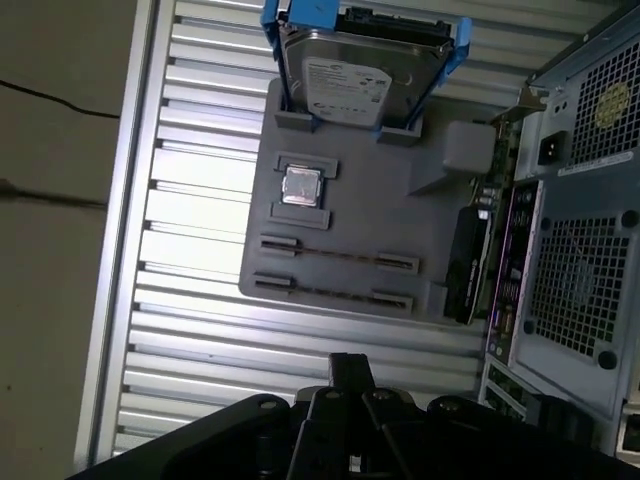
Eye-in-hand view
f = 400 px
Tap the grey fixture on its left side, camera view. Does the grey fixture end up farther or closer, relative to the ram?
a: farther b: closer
a
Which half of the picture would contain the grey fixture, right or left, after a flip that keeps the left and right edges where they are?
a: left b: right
b
